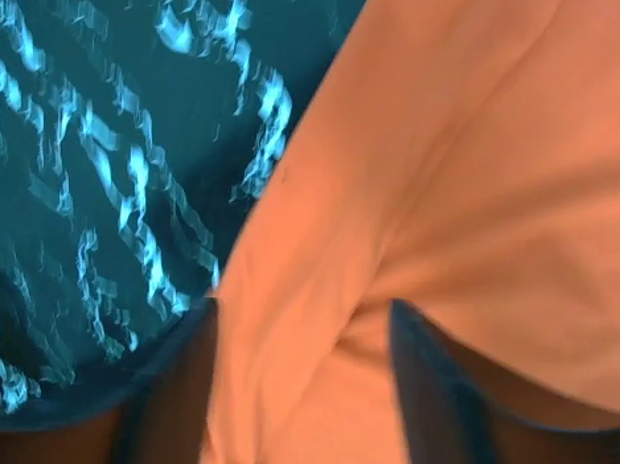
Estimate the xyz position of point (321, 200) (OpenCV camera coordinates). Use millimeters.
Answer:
(7, -18, 291)

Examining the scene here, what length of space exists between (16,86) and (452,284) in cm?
31.9

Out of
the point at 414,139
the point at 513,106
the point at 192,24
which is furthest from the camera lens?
the point at 192,24

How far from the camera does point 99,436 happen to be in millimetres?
62

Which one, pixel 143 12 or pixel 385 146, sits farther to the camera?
pixel 143 12

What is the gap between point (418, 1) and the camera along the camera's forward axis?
0.830ft

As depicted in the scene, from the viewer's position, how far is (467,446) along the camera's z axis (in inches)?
2.91

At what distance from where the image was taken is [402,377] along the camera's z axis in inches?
4.86

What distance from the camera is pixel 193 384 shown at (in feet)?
0.36

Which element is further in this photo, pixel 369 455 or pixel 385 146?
pixel 369 455

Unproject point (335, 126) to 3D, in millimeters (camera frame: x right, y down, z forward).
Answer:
(14, -57, 280)

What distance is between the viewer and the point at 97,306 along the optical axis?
0.38m

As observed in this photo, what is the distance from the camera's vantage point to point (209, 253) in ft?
1.10

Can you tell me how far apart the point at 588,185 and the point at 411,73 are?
10.2cm

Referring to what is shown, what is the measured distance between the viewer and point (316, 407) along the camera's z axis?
1.096ft

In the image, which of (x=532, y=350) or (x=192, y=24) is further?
(x=192, y=24)

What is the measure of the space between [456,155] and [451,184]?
0.01 meters

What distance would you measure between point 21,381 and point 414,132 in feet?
1.28

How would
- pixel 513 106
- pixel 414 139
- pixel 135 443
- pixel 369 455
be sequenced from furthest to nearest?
pixel 369 455, pixel 414 139, pixel 513 106, pixel 135 443

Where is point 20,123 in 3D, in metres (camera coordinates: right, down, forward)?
(-0.205, -0.077, 0.365)

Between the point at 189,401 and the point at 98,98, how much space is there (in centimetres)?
28.2

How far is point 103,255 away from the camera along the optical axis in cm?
36.8

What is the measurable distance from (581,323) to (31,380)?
42.1 cm
